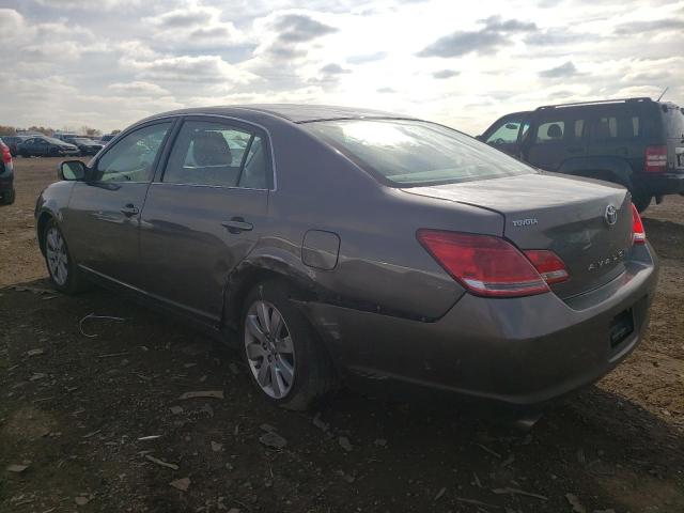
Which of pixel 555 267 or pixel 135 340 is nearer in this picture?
pixel 555 267

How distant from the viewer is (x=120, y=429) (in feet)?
9.43

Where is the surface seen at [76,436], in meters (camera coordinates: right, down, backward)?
(-1.32, 0.89, -2.81)

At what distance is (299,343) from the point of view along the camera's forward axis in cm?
278

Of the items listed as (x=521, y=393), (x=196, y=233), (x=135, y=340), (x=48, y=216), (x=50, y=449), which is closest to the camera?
(x=521, y=393)

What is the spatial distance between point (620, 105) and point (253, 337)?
7.36m

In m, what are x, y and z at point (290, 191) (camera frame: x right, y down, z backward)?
(-0.26, -0.33, -2.87)

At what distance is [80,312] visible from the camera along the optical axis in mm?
4645

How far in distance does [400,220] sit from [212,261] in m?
1.33

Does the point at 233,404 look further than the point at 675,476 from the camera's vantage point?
Yes

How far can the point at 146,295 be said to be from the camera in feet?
12.8

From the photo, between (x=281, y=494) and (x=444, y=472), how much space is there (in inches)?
28.2

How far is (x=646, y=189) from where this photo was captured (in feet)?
26.7

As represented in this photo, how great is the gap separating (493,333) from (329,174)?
1117 millimetres

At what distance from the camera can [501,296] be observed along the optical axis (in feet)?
7.02

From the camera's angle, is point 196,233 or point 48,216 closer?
point 196,233

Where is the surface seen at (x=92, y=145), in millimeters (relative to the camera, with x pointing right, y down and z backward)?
(-18884, -8370, -42750)

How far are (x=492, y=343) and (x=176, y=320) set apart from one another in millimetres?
2300

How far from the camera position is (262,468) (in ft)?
8.34

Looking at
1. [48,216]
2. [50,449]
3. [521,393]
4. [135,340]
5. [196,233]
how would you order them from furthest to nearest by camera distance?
[48,216]
[135,340]
[196,233]
[50,449]
[521,393]

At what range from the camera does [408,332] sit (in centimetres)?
233

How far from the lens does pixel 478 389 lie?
7.30 feet

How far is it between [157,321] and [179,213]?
4.20 feet
